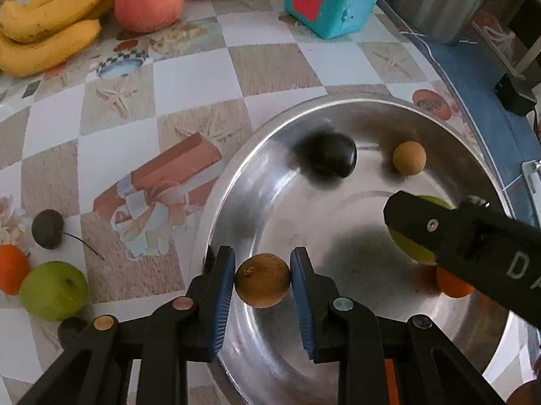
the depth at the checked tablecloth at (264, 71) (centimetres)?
20.3 cm
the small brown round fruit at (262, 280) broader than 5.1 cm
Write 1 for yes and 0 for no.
0
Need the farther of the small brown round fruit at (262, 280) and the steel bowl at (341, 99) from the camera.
the steel bowl
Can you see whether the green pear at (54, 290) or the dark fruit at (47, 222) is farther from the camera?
the dark fruit
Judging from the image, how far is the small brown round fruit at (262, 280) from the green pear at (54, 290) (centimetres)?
11.7 cm
